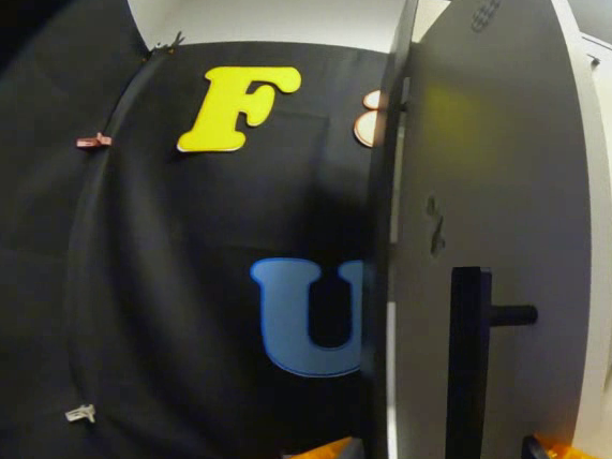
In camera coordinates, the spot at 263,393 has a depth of 743 mm.
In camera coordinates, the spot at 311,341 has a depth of 761 mm.
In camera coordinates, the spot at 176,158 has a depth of 846 mm.
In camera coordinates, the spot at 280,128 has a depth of 869 mm.
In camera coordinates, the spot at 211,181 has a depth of 836 mm.
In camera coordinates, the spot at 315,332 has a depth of 765 mm.
